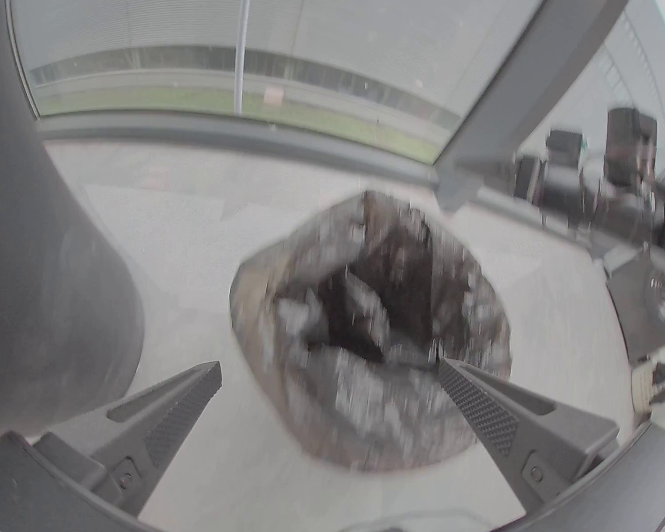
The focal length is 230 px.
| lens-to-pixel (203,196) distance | 43 cm. |
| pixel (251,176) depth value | 48 cm. |
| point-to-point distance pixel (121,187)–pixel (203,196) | 20 cm. |
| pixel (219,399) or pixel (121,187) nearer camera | Pixel (219,399). |
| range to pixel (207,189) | 44 cm. |
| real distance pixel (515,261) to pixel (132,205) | 108 cm. |
